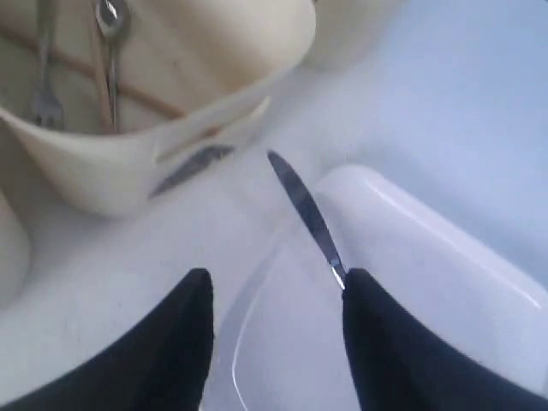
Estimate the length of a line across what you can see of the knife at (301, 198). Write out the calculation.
True size ≈ 12.0 cm
Edge pixels: (275, 152), (345, 276)
Size in the image = sqrt((345 - 275)^2 + (276 - 152)^2) = 142 px
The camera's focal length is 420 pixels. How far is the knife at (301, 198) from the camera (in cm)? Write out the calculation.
Distance from the camera = focal length * true size / size in the image = 420 * 12.0 / 142 = 35.5 cm
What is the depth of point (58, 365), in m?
0.26
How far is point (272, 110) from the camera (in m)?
0.39
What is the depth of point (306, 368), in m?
0.29
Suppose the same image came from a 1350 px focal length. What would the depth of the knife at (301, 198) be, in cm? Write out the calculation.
Distance from the camera = focal length * true size / size in the image = 1350 * 12.0 / 142 = 114.1 cm
